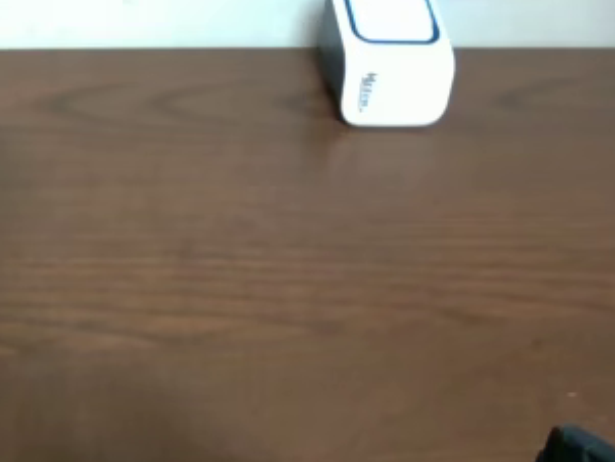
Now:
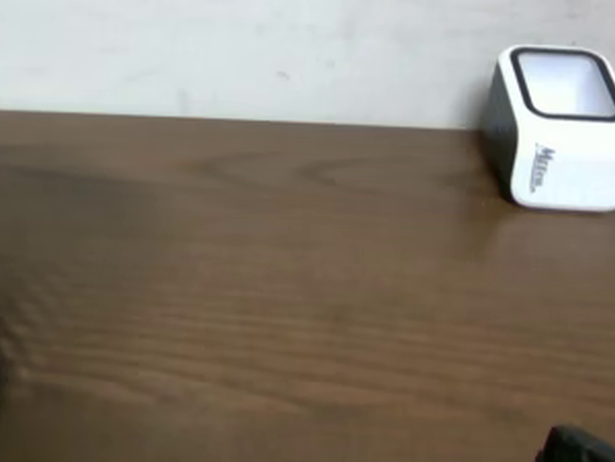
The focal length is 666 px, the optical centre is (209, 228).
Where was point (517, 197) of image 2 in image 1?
[348, 118]
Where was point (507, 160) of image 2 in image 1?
[338, 83]
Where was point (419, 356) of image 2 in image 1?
[256, 282]
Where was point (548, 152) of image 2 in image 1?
[372, 75]
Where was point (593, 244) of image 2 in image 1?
[412, 158]
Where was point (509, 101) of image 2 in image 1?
[338, 26]
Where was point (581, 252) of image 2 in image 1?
[401, 167]
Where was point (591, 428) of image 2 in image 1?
[396, 331]
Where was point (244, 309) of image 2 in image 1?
[96, 252]
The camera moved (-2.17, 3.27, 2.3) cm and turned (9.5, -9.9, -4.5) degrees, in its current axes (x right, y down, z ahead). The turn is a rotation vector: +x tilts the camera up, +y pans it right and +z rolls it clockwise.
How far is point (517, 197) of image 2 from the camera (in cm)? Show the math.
Match in image 1: (348, 118)
Lens distortion: small
With the camera's turn undone = (348, 118) rotated by (-9.5, 9.9, 4.5) degrees = (476, 243)
Disparity in y = 243 - 197 = 46 px
Pixels from centre = 243 - 228 = 15 px
Depth = (focal length * move down - pixels from centre * move ahead) / disparity = (666 * 3.27 - 15 * 2.3) / 46 = (2177.82 - 34.5) / 46 = 2143.32 / 46 = 46.6 cm
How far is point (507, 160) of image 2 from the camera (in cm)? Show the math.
Match in image 1: (338, 83)
Lens distortion: small
With the camera's turn undone = (338, 83) rotated by (-9.5, 9.9, 4.5) degrees = (466, 207)
Disparity in y = 207 - 160 = 47 px
Pixels from centre = 207 - 228 = -21 px
Depth = (focal length * move down - pixels from centre * move ahead) / disparity = (666 * 3.27 - (-21) * 2.3) / 47 = (2177.82 - (-48.3)) / 47 = 2226.12 / 47 = 47.4 cm
